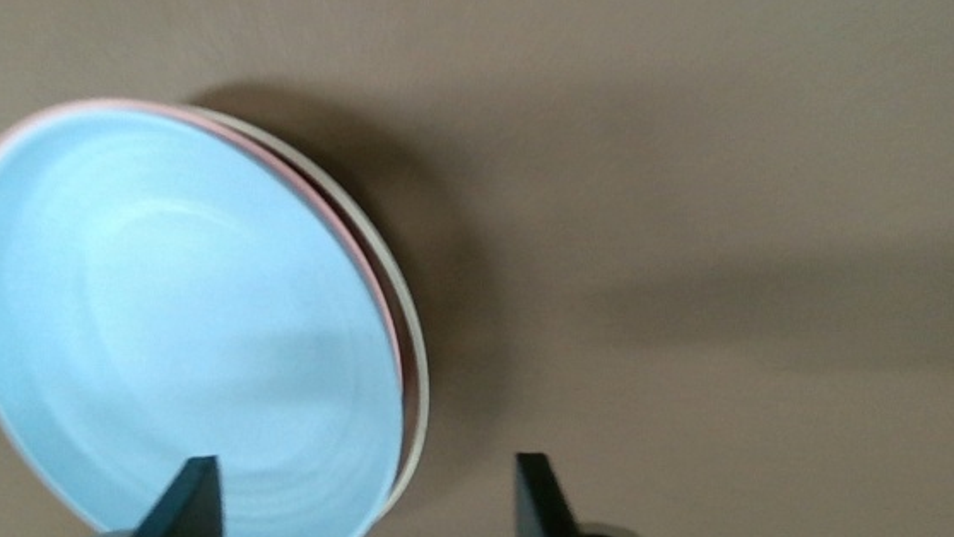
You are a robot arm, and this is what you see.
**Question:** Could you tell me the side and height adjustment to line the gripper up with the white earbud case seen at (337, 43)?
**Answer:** not in this picture

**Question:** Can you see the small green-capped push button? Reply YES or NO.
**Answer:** NO

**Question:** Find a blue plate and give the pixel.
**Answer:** (168, 339)

